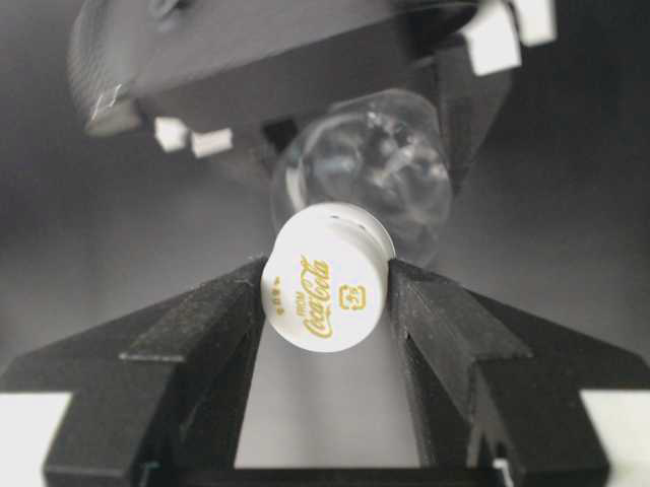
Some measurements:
Q: Find the distance between the cap @ (326,291) and the camera. (in centimetres) Number only.
A: 15.5
Q: Find the distance between point (49,365) and the camera. (in centimetres) Number only.
A: 8.6
Q: Find the distance between point (175,389) and the camera. (in centimetres) Number only.
A: 9.0
Q: Find the distance between point (397,185) and the camera. (in centimetres) Number only.
A: 22.0
